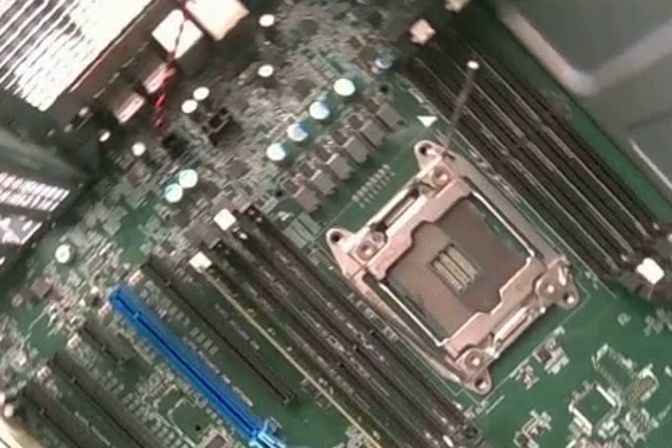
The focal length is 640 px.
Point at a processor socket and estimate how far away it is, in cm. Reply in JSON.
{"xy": [448, 261], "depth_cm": 28.9}
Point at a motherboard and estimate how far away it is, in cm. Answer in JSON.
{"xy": [366, 253], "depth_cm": 28.4}
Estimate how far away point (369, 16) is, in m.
0.284
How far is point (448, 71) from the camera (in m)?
0.283
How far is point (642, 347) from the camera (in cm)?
29.4
